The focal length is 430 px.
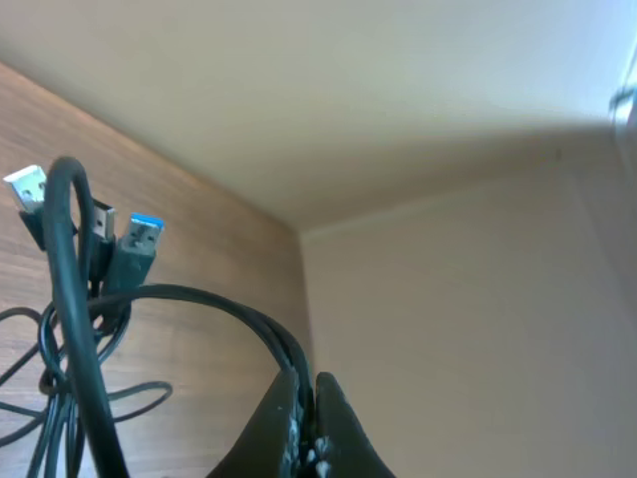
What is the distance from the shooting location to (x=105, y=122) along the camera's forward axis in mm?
622

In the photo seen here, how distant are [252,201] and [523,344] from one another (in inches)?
24.58

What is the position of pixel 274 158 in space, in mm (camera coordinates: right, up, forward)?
(-82, 147, 791)

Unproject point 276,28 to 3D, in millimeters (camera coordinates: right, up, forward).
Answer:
(-51, 258, 526)

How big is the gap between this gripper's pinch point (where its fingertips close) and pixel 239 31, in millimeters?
523

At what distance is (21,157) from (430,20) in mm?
525

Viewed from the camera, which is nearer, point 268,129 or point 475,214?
point 268,129

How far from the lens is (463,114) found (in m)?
0.748

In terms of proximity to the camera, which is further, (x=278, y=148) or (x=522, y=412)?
(x=522, y=412)

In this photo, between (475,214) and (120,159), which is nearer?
(120,159)

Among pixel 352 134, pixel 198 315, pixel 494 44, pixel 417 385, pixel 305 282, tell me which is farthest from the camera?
pixel 305 282

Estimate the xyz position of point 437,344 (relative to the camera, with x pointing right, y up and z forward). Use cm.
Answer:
(25.5, -22.7, 92.8)

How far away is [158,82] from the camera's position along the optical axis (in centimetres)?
58.0

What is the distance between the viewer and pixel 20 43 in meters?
0.492

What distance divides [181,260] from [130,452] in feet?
0.934

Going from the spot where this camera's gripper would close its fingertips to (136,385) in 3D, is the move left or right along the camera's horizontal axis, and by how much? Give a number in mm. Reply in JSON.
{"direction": "left", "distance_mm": 233}

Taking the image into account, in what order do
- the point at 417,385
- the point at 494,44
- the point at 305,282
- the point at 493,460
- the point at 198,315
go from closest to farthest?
the point at 494,44 < the point at 198,315 < the point at 493,460 < the point at 417,385 < the point at 305,282

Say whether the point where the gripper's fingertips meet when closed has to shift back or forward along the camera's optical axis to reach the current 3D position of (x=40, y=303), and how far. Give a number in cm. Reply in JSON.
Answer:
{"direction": "forward", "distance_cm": 36.9}

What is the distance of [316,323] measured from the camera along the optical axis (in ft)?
3.467

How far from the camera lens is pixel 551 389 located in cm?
81.9

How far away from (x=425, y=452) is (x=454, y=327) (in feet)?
0.859

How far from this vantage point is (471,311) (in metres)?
0.916

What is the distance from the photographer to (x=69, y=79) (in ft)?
1.809

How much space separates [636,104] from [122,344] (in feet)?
3.104

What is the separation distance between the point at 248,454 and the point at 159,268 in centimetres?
62.7

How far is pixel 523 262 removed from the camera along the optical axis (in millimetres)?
897

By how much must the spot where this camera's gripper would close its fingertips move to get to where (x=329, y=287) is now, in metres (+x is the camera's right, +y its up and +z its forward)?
(0.030, -0.086, 0.973)
